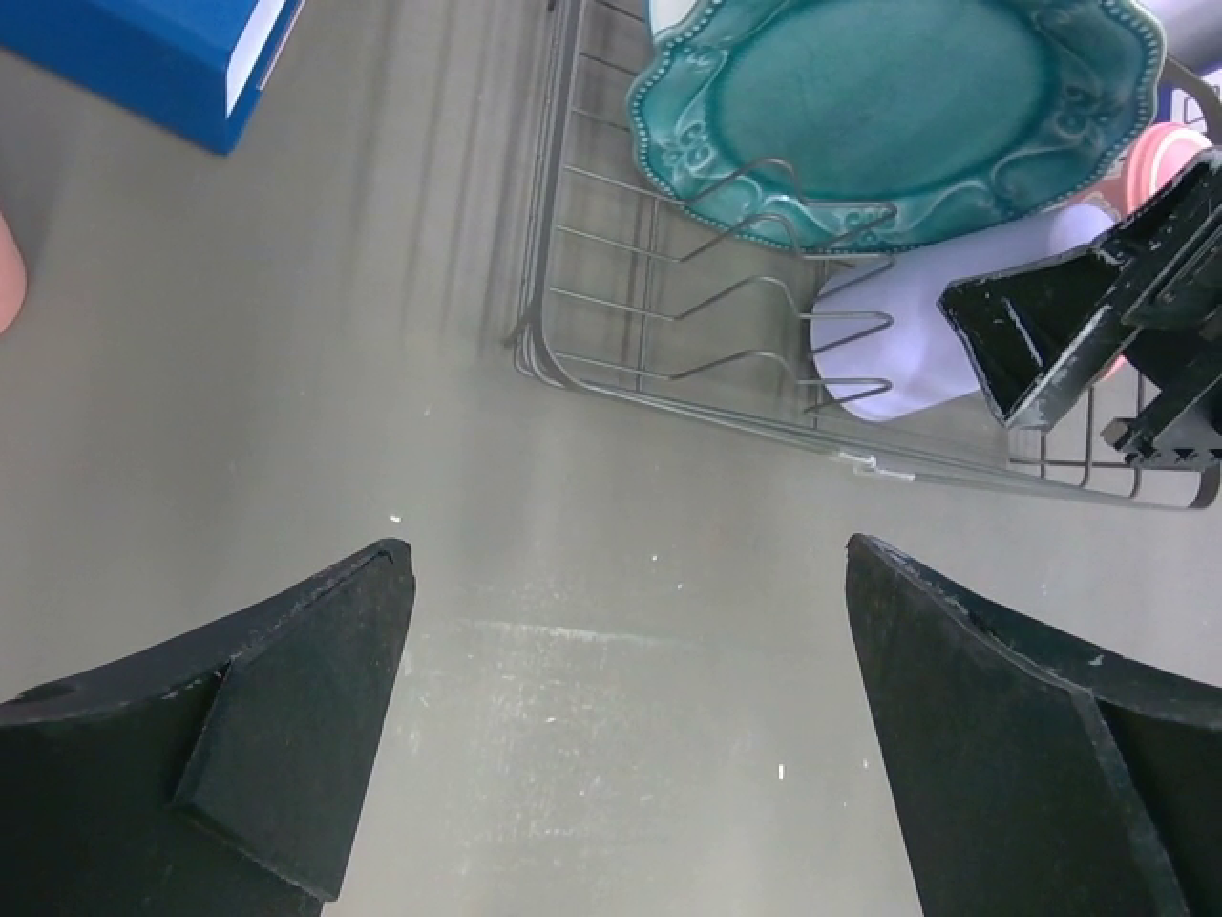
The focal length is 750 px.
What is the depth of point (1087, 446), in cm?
53.0
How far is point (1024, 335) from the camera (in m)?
0.272
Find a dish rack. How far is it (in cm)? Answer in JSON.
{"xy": [655, 310], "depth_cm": 38.9}
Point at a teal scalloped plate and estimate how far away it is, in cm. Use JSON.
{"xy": [927, 123], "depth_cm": 31.8}
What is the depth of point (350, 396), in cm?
32.1
